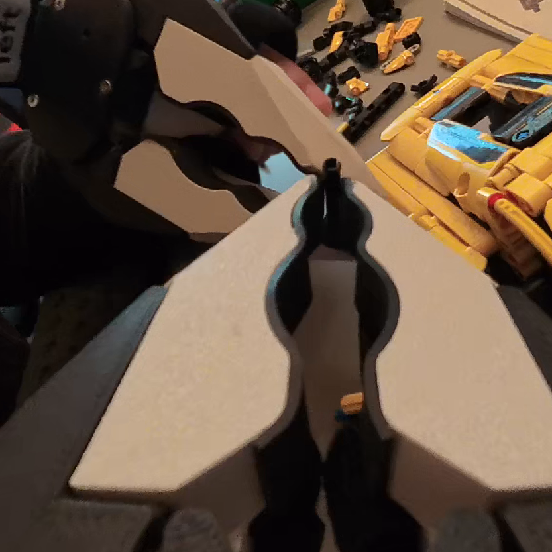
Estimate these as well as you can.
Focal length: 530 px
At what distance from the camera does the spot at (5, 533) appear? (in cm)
That's 6.6 cm.

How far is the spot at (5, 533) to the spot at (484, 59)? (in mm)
~240 mm

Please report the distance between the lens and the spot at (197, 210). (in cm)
Close to 19.4 cm.

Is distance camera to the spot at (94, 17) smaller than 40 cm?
yes

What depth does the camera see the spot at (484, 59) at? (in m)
The spot at (484, 59) sits about 0.226 m away.

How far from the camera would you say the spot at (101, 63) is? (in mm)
Its depth is about 206 mm.

